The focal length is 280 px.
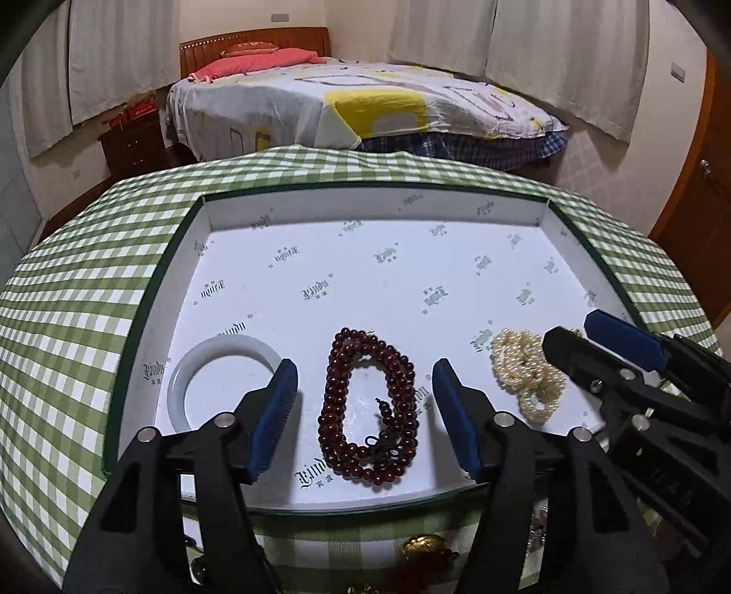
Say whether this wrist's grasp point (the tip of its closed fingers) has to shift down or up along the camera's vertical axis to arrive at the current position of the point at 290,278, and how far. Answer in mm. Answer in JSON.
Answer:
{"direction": "up", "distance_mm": 45}

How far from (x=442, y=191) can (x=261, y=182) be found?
0.18 m

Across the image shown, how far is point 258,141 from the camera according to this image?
20.79 inches

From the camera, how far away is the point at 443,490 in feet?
0.34

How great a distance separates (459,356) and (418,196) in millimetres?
137

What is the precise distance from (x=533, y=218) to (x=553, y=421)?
0.673 feet

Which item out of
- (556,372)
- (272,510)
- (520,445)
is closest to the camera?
(520,445)

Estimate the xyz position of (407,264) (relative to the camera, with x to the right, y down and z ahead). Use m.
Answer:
(0.030, -0.021, 0.197)

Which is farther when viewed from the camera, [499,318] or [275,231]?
[275,231]

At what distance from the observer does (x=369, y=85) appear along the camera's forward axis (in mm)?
471

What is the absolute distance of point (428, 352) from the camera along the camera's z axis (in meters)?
0.15

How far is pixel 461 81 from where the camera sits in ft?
3.55

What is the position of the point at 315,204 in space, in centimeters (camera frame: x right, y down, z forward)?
(-4.0, -7.2, 21.5)

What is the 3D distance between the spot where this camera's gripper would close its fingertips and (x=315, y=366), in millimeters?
29

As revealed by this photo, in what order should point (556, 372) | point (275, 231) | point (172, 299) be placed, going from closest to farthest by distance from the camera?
point (556, 372), point (172, 299), point (275, 231)

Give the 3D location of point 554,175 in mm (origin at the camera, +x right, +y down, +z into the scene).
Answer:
(1089, -685, 1242)

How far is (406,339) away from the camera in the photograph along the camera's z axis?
0.16 m

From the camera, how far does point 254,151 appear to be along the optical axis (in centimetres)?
56.6

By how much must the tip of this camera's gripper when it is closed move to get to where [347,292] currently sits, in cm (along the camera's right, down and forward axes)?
(-1.1, -3.7, 4.7)

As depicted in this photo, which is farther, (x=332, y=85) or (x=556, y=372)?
(x=332, y=85)

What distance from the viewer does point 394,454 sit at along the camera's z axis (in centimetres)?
10.8

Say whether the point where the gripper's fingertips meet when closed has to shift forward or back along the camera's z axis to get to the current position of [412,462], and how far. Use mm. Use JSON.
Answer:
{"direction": "back", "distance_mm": 18}

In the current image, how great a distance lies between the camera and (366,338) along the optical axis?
146mm

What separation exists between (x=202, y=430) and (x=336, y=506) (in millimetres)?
69

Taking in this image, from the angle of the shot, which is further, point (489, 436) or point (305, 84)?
point (305, 84)

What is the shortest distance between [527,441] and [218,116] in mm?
977

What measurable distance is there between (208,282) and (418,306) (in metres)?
0.14
